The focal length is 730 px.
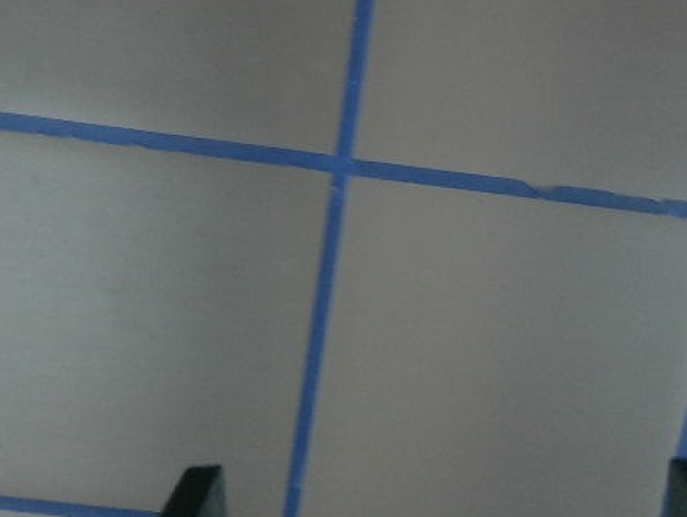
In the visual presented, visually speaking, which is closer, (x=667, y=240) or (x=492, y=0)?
(x=492, y=0)

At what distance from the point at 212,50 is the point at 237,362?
18.4 centimetres

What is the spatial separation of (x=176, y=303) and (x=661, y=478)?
32.4 centimetres

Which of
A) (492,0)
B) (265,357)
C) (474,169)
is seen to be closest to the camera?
(492,0)

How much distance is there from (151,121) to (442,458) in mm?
269

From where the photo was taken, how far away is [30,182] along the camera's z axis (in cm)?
42.4

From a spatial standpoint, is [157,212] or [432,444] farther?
[432,444]

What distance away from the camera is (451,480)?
1.534ft

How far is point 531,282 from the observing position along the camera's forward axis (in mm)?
430

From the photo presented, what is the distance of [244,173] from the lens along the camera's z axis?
0.418 m

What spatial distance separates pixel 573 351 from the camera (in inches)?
17.38

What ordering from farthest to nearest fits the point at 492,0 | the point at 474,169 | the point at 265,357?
the point at 265,357
the point at 474,169
the point at 492,0

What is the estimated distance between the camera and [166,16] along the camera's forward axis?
396mm

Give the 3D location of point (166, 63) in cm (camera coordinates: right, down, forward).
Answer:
(-9.7, -10.8, 40.3)

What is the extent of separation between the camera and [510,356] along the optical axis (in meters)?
0.444

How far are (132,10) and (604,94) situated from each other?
0.870ft

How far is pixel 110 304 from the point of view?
44.2 cm

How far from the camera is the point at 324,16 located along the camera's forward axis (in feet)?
1.288

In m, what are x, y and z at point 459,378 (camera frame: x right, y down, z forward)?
(0.071, 0.073, 0.448)

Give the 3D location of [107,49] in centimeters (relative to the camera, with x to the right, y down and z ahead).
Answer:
(-12.9, -11.5, 40.2)

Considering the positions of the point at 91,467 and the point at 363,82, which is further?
the point at 91,467

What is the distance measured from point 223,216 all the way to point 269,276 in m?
0.044

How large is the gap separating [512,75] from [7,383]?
13.83 inches
